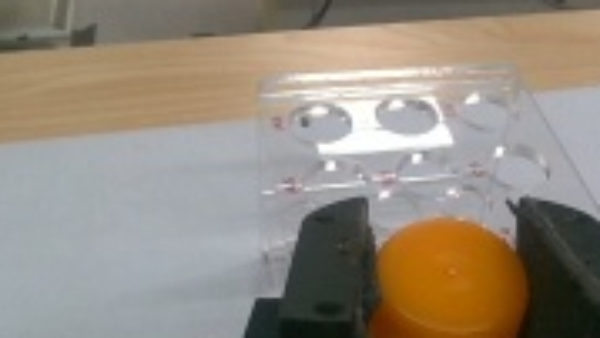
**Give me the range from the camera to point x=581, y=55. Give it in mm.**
396 mm

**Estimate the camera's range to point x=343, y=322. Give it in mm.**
74 mm

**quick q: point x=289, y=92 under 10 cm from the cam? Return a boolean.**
false

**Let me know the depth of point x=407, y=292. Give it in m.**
0.083 m

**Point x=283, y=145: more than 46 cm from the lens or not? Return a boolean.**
false

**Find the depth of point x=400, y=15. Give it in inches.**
68.7 in

